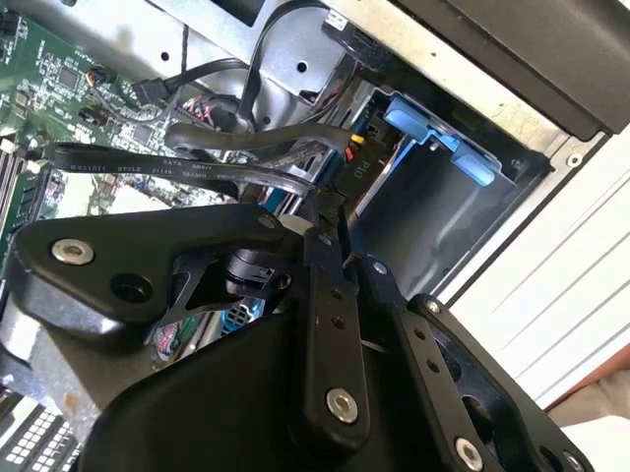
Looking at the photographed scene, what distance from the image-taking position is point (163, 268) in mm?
77

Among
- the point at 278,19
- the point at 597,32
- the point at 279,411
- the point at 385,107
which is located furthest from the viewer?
the point at 278,19

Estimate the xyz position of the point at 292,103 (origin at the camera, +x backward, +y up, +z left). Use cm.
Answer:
(-28.3, 9.6, 1.5)

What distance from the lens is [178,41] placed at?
0.881 ft

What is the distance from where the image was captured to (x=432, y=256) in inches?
7.41

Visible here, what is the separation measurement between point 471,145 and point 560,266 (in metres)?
0.253

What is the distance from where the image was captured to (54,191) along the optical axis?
0.997 ft

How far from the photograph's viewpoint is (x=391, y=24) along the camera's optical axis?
11.6 centimetres

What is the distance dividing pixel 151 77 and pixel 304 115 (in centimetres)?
11.4

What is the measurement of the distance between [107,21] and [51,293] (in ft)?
0.900

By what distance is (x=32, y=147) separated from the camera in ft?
0.928

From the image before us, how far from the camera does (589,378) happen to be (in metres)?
0.606

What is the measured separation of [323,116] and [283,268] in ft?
0.377

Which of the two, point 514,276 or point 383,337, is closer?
point 383,337

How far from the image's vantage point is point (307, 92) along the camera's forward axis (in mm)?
194

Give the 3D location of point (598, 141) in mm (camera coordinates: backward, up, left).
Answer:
(-128, 31, -94)

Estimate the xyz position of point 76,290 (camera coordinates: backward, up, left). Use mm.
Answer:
(-63, -9, 39)

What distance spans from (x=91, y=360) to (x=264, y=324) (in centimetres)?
3.3

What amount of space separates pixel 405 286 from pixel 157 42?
0.770ft

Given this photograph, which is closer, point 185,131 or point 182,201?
point 185,131

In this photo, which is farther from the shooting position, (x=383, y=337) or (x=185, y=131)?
(x=185, y=131)

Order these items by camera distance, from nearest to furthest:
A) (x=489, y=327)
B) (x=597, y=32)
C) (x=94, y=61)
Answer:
(x=597, y=32)
(x=94, y=61)
(x=489, y=327)

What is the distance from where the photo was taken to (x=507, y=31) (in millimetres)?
115
